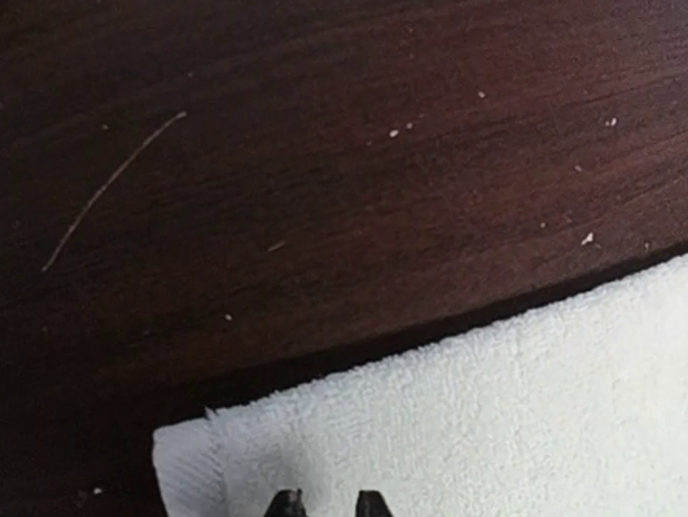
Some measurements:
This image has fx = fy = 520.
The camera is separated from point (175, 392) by 11.6cm.
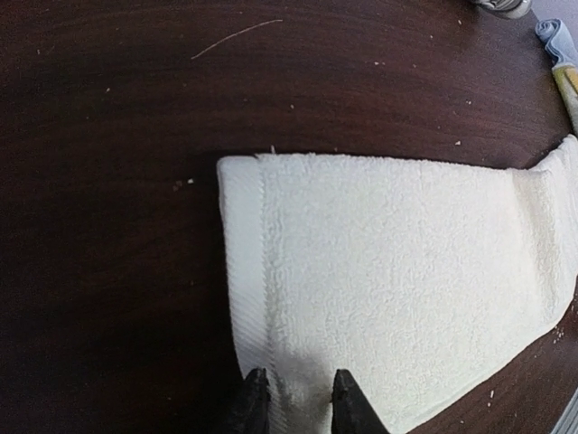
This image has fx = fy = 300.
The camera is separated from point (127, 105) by 9.7cm.
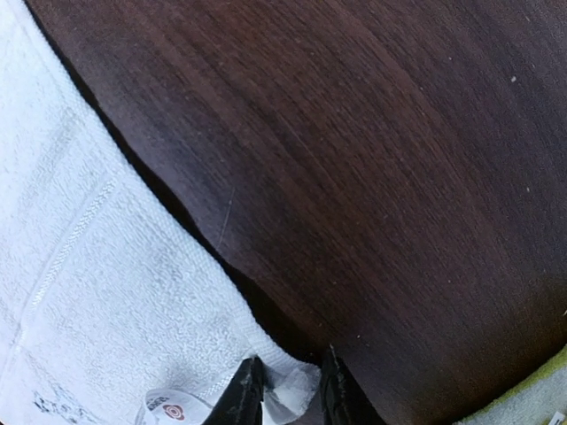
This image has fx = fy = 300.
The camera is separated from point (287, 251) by 8.5cm.
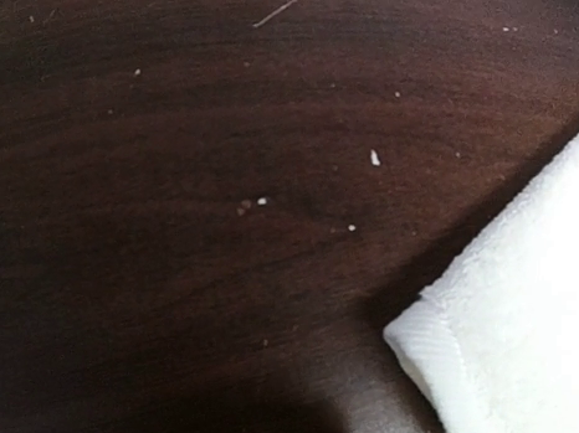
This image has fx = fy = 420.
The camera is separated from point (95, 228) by 9.8cm.
